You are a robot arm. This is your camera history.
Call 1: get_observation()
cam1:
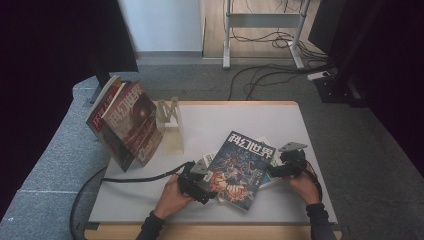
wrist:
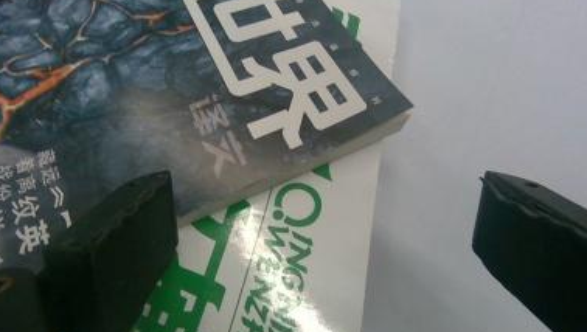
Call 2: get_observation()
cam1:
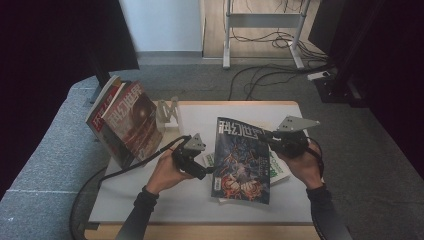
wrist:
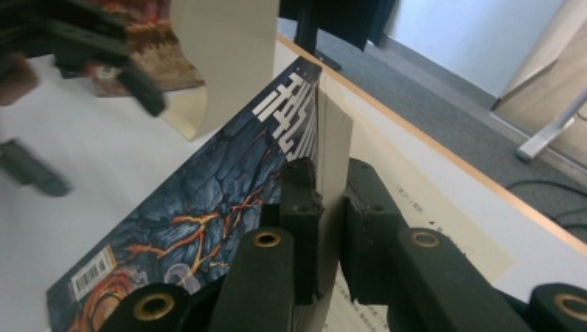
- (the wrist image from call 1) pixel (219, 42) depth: 0.114 metres
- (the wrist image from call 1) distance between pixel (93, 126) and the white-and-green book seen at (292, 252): 0.067 metres
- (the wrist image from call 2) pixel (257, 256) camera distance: 0.067 metres
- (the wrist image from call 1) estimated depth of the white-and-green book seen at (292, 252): 0.099 metres
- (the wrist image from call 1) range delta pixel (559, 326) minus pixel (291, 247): -0.036 metres
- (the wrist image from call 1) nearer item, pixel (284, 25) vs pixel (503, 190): pixel (503, 190)
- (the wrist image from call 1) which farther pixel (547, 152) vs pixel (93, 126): pixel (547, 152)
